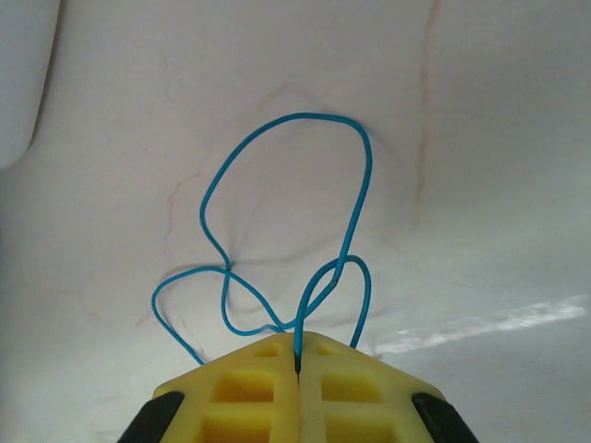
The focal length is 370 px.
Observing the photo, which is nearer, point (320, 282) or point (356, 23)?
point (356, 23)

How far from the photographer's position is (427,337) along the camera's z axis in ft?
0.410

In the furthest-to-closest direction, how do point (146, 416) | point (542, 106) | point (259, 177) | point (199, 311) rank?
point (199, 311) → point (259, 177) → point (542, 106) → point (146, 416)

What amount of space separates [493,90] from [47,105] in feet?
0.635

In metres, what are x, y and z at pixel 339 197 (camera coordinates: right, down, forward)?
(0.015, -0.008, 0.125)

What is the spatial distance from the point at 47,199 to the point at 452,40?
8.31 inches

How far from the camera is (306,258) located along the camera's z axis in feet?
0.451

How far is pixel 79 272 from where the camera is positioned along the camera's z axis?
20.9 centimetres

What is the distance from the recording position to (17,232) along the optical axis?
0.227 meters

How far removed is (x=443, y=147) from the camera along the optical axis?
0.106m

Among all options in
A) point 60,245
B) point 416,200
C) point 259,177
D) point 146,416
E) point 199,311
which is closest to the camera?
point 146,416

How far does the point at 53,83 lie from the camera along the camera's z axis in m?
0.172

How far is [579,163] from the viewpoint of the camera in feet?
0.305

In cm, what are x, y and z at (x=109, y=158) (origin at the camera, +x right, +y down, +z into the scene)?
(-8.7, -3.0, 17.0)

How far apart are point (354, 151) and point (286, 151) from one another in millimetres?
25

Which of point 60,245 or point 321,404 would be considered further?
point 60,245

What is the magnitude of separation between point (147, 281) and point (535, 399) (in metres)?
0.165

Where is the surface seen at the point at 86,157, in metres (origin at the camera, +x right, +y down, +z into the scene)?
(-0.101, -0.031, 0.177)

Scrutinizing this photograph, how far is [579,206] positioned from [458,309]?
1.75 inches

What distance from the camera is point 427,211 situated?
11.3 cm

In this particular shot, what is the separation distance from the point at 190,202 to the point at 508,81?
0.120 m

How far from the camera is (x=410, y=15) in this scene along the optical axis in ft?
0.328

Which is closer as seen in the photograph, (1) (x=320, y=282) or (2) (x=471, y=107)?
(2) (x=471, y=107)
